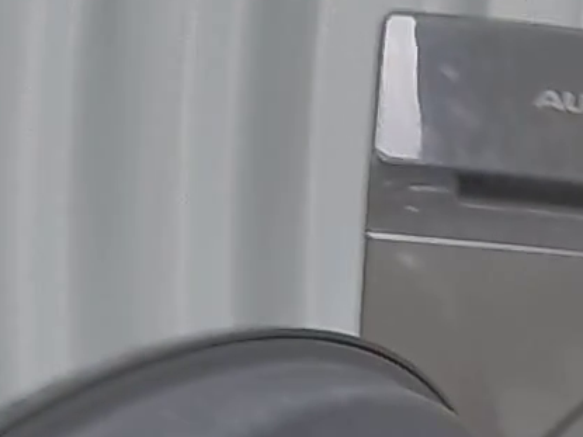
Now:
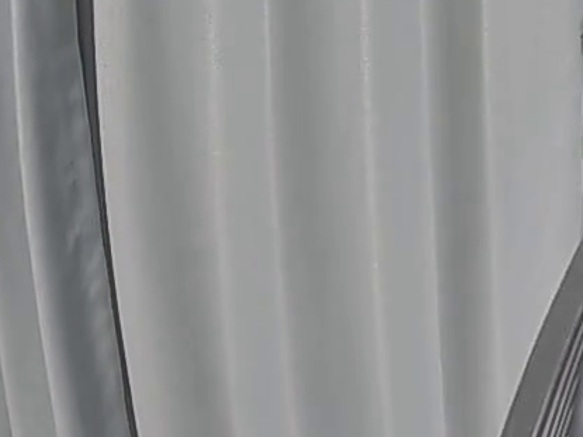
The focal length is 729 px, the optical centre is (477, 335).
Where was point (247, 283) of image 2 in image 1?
[40, 359]
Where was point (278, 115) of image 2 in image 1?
[75, 182]
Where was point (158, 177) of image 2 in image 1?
out of view
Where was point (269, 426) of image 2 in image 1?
out of view
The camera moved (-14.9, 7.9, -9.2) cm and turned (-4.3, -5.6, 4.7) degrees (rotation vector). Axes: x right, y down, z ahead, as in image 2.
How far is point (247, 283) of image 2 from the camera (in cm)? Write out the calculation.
Same point in image 1: (40, 359)
Lens distortion: too large to triangulate
Estimated depth ≈ 97.9 cm
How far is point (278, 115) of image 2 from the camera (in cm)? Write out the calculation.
Same point in image 1: (75, 182)
Lens distortion: too large to triangulate
Estimated depth ≈ 88.3 cm
